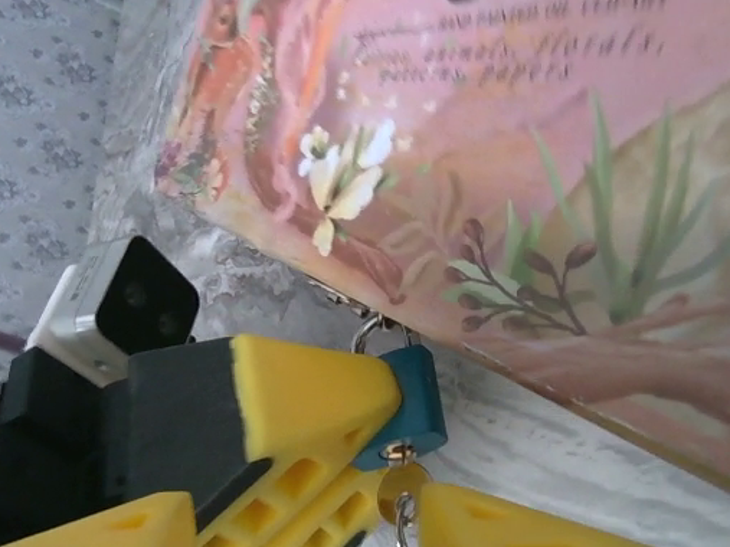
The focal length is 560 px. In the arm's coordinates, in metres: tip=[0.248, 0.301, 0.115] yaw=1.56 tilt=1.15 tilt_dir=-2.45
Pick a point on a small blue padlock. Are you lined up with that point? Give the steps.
Small blue padlock: pixel (416, 396)
Where the gripper would land if it went straight down: (623, 500)
Gap right in the picture ≈ -0.007 m
Gap up in the picture ≈ 0.024 m
Picture right, in the arm's axes = (cos(yaw), sin(yaw)) = (cos(1.56), sin(1.56)) = (0.011, 1.000)
Picture up, in the arm's axes = (-sin(yaw), cos(yaw)) = (-1.000, 0.011)
Move = gap right × picture right + gap up × picture up = -0.007 × (0.011, 1.000) + 0.024 × (-1.000, 0.011) = (-0.024, -0.007) m
Target = tip + move = (0.248, 0.301) + (-0.024, -0.007) = (0.224, 0.294) m
Length of the move = √((-0.024)² + (-0.007)²) = 0.025 m
Lined up (within 0.02 m)? 0.025 ≥ 0.02, so no
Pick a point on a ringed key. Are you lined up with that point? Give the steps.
Ringed key: pixel (399, 488)
Where the gripper would land if it went straight down: (623, 500)
Gap right in the picture ≈ -0.019 m
Gap up in the picture ≈ 0.004 m
Picture right, in the arm's axes = (cos(yaw), sin(yaw)) = (cos(1.56), sin(1.56)) = (0.011, 1.000)
Picture up, in the arm's axes = (-sin(yaw), cos(yaw)) = (-1.000, 0.011)
Move = gap right × picture right + gap up × picture up = -0.019 × (0.011, 1.000) + 0.004 × (-1.000, 0.011) = (-0.004, -0.019) m
Target = tip + move = (0.248, 0.301) + (-0.004, -0.019) = (0.244, 0.282) m
Length of the move = √((-0.004)² + (-0.019)²) = 0.019 m
Lined up (within 0.02 m)? 0.019 < 0.02, so yes
